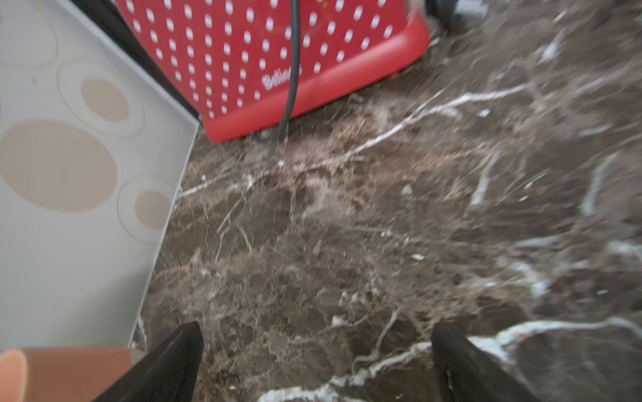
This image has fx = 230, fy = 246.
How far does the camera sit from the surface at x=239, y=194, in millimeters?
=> 267 mm
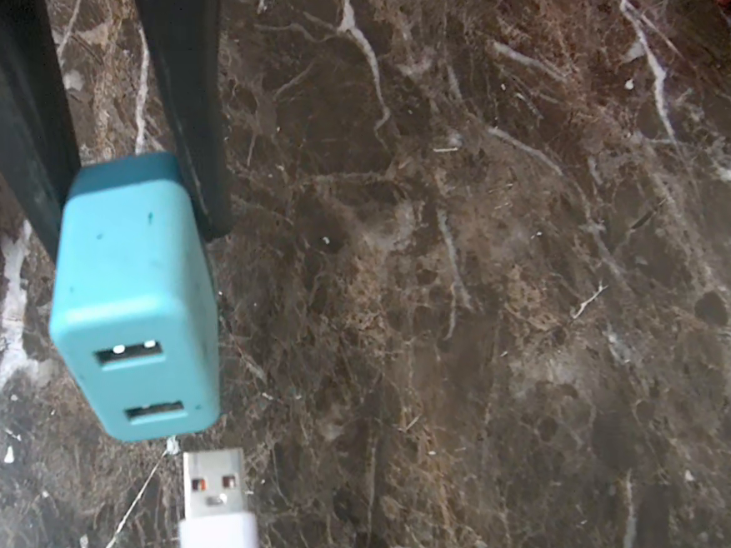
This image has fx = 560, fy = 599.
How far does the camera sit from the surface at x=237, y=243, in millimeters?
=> 245 mm
